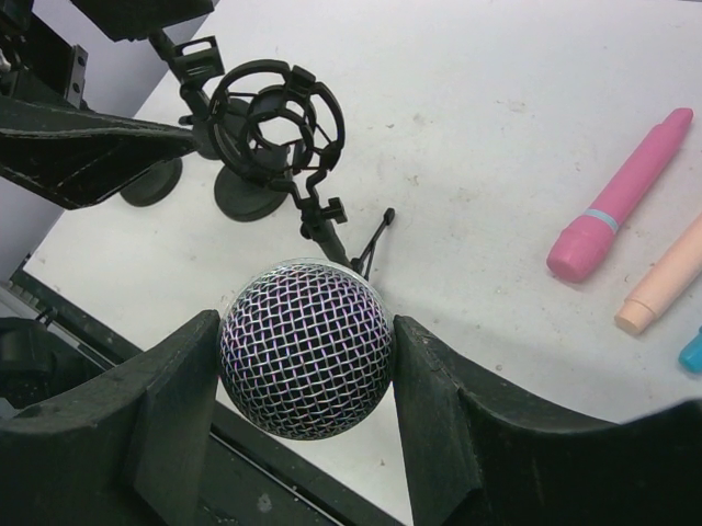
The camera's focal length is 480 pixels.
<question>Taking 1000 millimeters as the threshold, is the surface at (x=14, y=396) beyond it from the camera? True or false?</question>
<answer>false</answer>
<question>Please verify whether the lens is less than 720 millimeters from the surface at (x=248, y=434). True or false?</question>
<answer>true</answer>
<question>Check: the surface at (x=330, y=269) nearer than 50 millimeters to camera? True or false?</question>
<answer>false</answer>
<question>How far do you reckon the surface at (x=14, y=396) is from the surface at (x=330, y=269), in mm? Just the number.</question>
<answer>536</answer>
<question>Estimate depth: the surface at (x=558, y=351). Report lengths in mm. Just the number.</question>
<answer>485</answer>
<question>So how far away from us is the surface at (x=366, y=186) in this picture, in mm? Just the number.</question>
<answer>622</answer>
